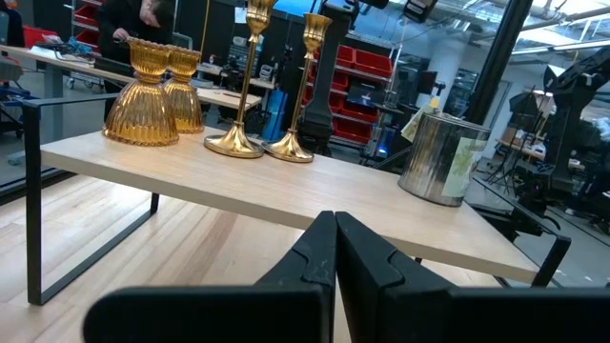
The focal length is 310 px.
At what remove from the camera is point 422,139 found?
0.35 meters

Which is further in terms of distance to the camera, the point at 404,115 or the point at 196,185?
the point at 404,115

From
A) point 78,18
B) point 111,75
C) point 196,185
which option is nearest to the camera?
point 196,185

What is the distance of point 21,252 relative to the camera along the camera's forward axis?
1.059ft

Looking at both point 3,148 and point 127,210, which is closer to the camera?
point 127,210

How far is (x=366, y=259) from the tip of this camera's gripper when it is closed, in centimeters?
4.0

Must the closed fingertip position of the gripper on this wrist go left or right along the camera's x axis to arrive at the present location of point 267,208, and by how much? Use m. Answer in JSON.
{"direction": "left", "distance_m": 0.040}

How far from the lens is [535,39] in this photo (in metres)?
4.19

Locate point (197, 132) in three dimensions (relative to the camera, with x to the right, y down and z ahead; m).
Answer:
(-0.133, -0.051, 0.374)

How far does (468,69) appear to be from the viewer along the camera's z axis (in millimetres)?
4110

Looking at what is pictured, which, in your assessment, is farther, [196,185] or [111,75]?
[111,75]

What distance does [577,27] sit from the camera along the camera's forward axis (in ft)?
13.14

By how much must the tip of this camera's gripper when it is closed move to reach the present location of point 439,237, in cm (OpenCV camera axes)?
(10.1, 3.4, 15.0)

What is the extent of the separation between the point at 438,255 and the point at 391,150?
14.057 ft

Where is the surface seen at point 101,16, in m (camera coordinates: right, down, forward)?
(-1.662, -1.273, 2.460)

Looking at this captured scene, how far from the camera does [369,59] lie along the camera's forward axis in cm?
459.5

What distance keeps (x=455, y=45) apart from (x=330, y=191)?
4.66 meters

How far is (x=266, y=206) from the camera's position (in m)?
0.23

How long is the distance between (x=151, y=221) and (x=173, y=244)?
65 millimetres

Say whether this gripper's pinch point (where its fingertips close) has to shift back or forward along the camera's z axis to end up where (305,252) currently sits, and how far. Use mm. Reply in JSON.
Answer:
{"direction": "back", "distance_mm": 36}

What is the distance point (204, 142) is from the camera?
13.18 inches

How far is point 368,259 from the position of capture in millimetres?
70

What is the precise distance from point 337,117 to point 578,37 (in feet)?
10.86

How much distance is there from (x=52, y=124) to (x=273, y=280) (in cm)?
321.5

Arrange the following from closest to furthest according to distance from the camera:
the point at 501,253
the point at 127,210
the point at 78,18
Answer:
the point at 501,253 < the point at 127,210 < the point at 78,18

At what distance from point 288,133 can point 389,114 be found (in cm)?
431.7

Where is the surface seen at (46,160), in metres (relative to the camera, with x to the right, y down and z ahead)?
(-0.195, -0.010, 0.228)
